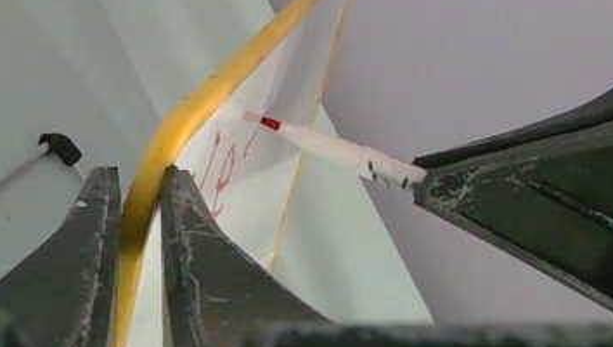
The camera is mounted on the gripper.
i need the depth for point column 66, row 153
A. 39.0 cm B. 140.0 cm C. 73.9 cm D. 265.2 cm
A.
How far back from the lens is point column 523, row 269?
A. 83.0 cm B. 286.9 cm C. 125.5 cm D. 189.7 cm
A.
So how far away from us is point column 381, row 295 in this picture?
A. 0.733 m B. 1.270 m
A.
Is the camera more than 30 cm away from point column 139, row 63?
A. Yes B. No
A.
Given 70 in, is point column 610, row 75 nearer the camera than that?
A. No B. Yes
B.
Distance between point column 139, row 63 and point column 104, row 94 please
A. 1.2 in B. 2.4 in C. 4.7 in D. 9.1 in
B.
